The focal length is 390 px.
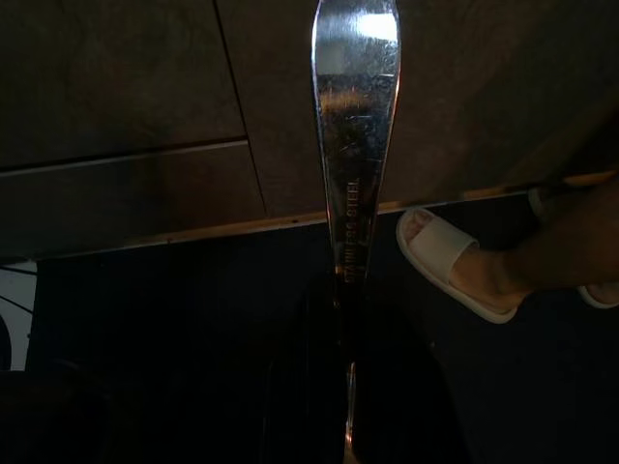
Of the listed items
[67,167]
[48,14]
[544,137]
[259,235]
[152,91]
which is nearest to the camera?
[48,14]

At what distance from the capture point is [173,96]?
1.301 feet

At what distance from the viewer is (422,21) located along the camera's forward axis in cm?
36.0

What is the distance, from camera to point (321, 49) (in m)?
0.069

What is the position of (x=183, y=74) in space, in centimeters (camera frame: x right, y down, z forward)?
(-12.3, -14.3, 37.4)

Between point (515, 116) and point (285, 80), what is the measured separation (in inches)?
13.05

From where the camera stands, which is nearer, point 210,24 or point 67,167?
point 210,24

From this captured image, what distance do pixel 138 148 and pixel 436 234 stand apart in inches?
21.11

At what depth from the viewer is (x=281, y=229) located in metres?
0.791

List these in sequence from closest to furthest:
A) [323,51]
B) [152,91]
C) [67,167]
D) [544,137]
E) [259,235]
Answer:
[323,51] → [152,91] → [67,167] → [544,137] → [259,235]

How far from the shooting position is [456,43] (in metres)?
0.392

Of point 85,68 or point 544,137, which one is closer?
point 85,68

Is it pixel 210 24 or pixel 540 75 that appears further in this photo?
pixel 540 75

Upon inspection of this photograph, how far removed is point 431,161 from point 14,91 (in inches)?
20.95

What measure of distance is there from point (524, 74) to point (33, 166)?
0.602 m

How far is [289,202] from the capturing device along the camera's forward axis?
65.6 centimetres

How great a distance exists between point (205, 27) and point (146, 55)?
6.2 cm

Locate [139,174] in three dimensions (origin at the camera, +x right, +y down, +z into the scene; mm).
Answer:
(-228, -65, 517)

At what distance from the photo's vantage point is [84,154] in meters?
0.463

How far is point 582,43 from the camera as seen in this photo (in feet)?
1.378

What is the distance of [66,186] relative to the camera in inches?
20.45

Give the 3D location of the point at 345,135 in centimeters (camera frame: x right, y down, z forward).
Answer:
(0.7, -1.6, 7.2)

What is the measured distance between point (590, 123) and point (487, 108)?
0.198 m
